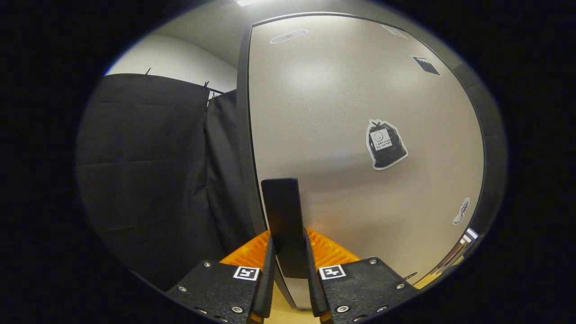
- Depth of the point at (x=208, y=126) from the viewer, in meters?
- 0.972 m
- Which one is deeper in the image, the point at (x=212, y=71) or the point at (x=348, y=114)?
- the point at (x=212, y=71)
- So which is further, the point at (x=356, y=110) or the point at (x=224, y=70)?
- the point at (x=224, y=70)
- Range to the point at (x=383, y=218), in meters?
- 0.117 m
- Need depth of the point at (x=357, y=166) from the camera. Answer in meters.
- 0.120 m
